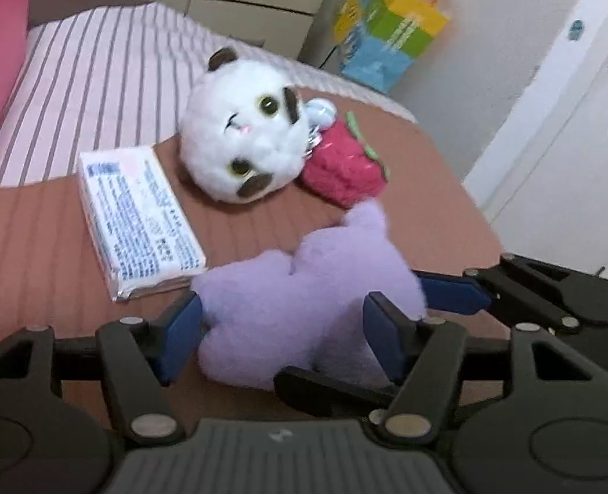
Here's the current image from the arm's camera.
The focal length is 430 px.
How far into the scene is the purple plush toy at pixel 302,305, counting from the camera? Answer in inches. about 6.1 in
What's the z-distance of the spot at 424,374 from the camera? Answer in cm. about 8.2 cm
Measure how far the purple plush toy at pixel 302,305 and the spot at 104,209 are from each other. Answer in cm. about 9.3 cm
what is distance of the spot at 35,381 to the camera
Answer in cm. about 6.6 cm
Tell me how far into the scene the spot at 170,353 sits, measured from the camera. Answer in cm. about 10.8 cm
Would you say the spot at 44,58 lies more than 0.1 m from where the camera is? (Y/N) Y
